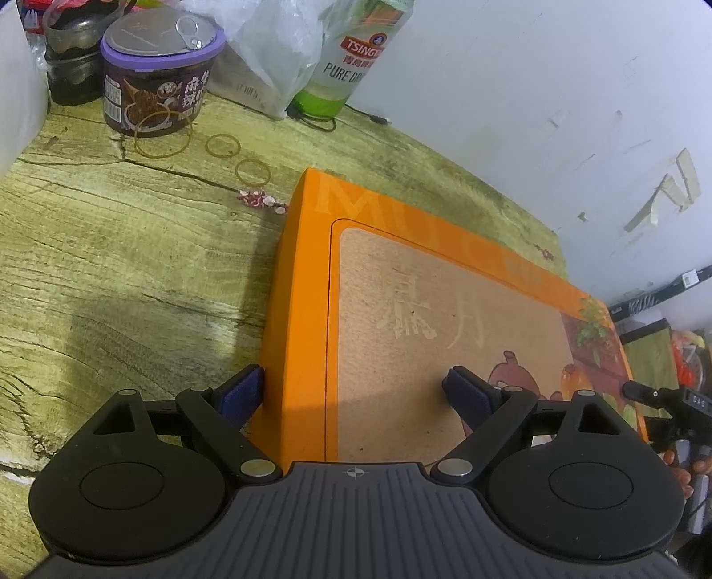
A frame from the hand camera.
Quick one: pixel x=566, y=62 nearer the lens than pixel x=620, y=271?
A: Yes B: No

A

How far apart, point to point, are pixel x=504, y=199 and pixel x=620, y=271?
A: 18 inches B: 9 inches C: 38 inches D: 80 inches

A

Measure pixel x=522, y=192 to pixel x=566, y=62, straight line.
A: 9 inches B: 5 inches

A

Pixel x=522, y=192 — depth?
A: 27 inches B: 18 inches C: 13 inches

B

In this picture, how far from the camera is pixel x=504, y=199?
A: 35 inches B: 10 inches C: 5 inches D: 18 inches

D

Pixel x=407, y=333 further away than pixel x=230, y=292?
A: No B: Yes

A

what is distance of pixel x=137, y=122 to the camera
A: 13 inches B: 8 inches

B

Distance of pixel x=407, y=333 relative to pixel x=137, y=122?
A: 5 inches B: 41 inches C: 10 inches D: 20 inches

C

